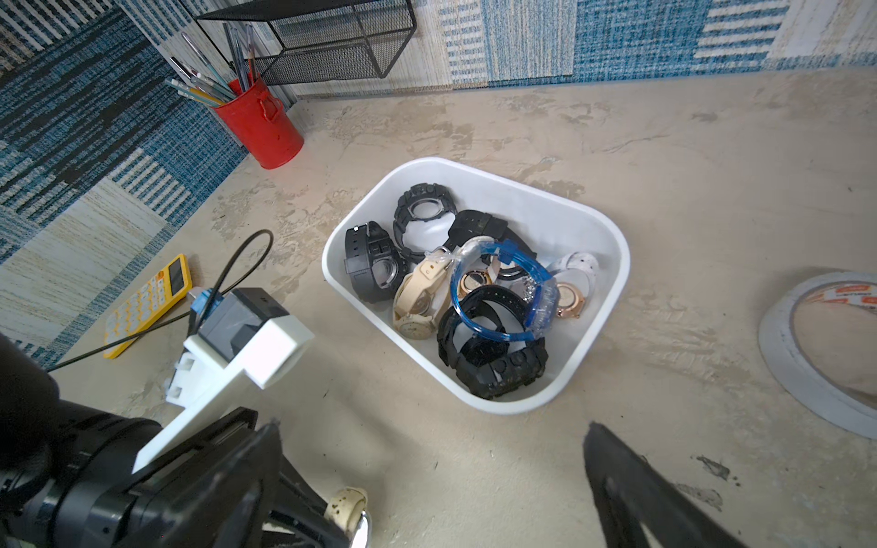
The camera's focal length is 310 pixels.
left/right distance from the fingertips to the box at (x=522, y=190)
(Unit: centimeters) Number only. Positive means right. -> +7.6
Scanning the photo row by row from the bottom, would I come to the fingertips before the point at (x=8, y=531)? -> no
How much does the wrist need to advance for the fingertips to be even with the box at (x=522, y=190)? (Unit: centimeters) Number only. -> 21.0
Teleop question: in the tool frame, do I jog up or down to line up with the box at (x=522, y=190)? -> up
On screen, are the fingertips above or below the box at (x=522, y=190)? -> below
